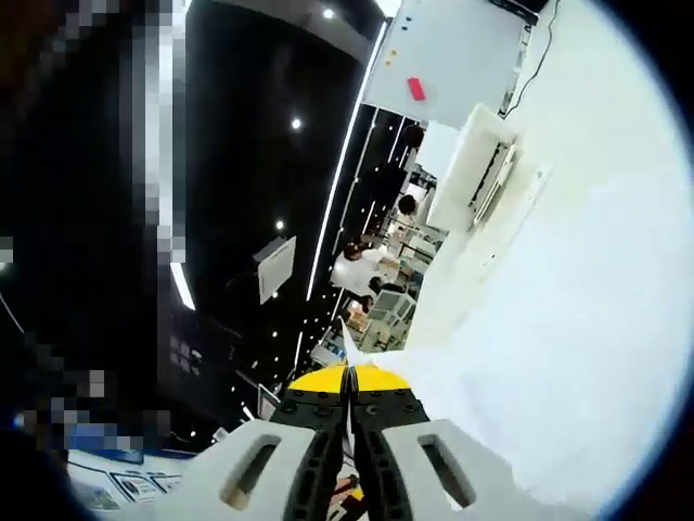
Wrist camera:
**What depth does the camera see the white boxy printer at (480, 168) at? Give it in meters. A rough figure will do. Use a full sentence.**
The range from the camera to the white boxy printer at (480, 168) is 0.56 meters.

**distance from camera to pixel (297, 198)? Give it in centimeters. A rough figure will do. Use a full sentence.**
The depth of pixel (297, 198) is 356 centimeters.

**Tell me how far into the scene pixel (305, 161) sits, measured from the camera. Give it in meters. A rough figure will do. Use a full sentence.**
Relative to the camera, pixel (305, 161) sits at a depth of 3.23 meters.

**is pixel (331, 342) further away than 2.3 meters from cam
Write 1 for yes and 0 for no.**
1

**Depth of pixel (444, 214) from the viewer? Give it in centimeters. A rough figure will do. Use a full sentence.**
The estimated depth of pixel (444, 214) from the camera is 65 centimeters.

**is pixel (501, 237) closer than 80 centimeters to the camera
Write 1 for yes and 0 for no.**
1

